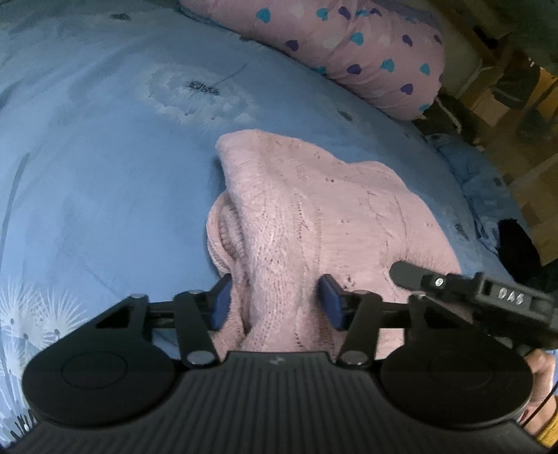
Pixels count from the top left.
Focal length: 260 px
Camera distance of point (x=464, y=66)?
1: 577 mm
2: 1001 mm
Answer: 2
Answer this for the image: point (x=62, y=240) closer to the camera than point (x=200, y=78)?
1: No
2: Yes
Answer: 2
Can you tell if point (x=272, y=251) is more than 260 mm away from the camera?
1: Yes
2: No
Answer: 2
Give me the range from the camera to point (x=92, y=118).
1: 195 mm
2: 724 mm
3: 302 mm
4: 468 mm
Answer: 1
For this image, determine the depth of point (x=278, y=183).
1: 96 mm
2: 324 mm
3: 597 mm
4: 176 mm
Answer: 4
